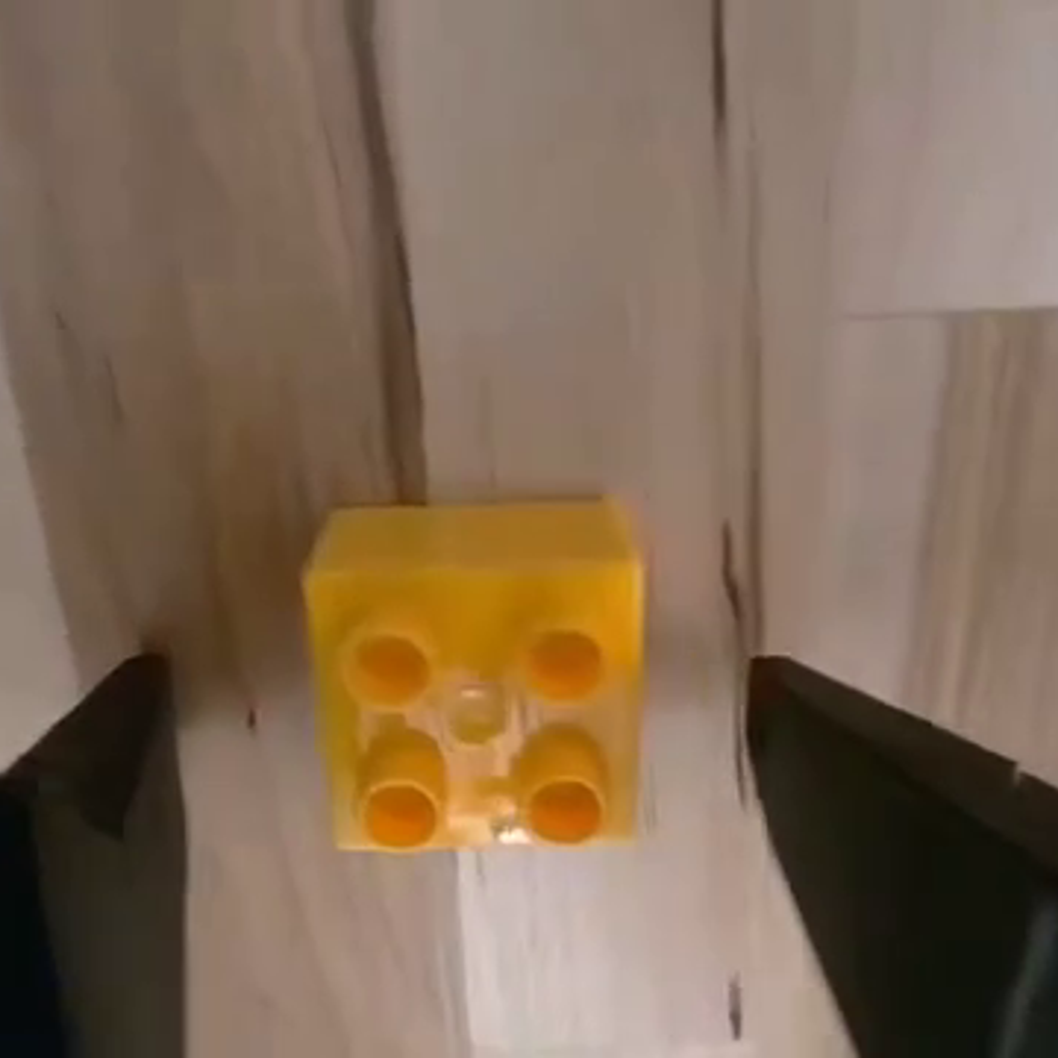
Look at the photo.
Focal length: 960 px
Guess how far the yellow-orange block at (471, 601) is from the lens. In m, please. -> 0.090
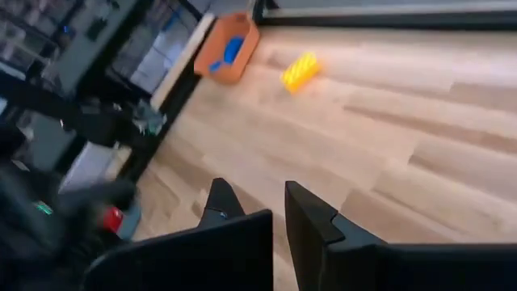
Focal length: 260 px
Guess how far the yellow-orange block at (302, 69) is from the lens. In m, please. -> 0.433
